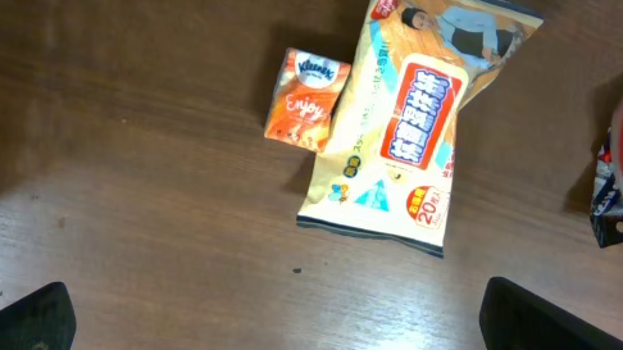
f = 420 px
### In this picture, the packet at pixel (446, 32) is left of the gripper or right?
Right

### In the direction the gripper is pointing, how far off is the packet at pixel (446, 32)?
10.4 inches

